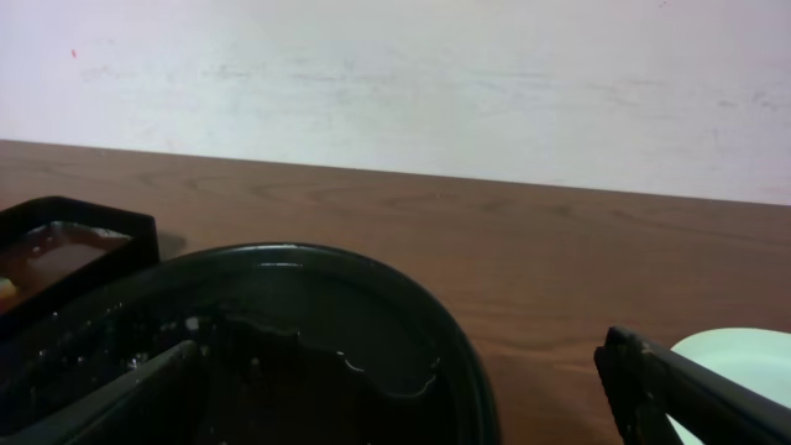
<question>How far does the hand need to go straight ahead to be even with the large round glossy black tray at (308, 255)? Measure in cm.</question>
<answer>Approx. 27.2 centimetres.</answer>
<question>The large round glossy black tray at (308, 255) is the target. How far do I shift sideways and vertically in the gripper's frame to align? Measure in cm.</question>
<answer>8.4 centimetres to the left, 12.3 centimetres down.</answer>
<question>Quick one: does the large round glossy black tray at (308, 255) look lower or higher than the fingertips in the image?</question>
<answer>Higher.</answer>
